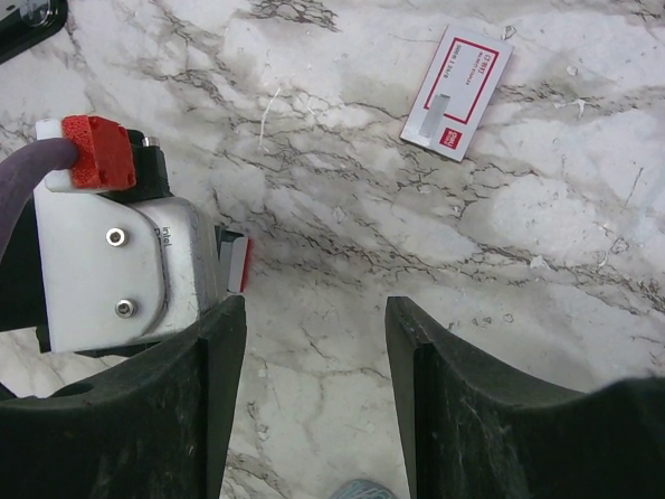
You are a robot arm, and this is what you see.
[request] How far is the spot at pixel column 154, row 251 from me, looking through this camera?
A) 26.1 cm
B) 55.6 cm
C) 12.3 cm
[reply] C
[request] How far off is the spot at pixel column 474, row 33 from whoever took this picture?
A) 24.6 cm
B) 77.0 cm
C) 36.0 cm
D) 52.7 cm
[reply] A
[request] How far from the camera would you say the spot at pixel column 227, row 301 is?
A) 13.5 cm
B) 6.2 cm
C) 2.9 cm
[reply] A
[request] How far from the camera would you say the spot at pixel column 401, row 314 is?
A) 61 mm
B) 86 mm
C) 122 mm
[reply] C
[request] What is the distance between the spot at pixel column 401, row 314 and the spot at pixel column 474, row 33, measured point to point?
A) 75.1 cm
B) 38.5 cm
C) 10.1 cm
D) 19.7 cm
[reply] D
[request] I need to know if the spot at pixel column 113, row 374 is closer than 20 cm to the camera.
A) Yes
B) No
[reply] A
